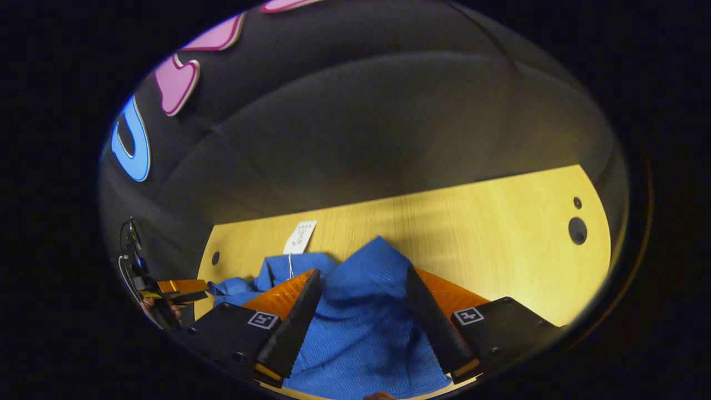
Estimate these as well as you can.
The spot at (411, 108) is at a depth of 5 inches.
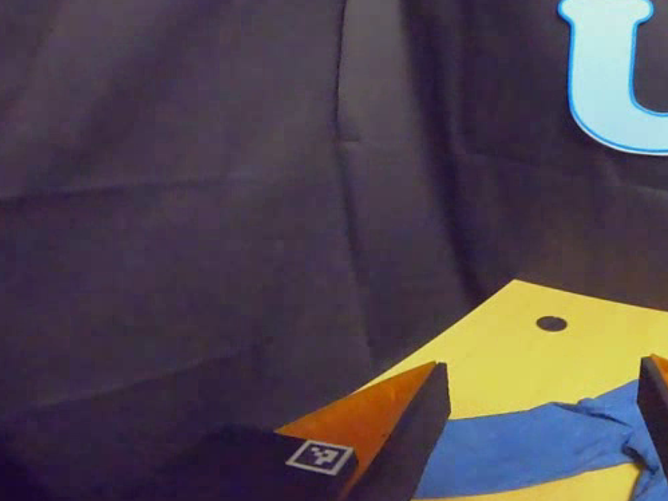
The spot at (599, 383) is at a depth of 19 inches.
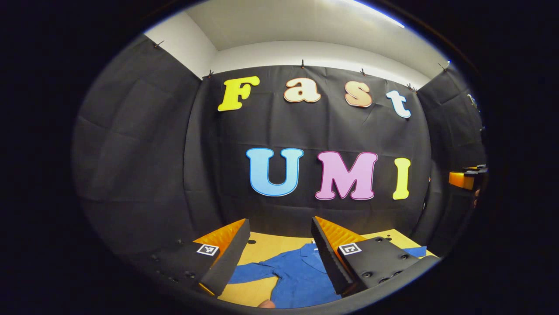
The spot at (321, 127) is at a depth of 32 inches.
